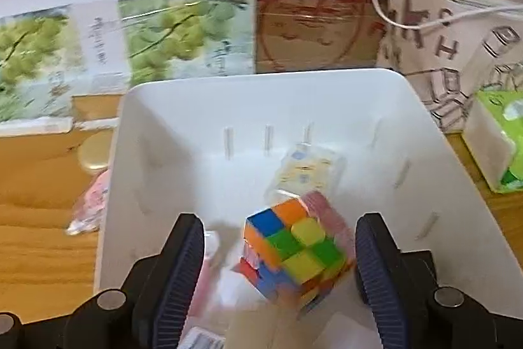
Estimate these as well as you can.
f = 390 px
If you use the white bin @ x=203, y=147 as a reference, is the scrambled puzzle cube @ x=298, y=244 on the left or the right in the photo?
right
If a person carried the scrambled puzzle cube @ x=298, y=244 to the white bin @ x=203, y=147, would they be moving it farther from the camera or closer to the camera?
farther
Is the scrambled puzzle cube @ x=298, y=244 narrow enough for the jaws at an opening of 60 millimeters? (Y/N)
N
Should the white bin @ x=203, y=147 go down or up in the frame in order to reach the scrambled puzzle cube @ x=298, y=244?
down
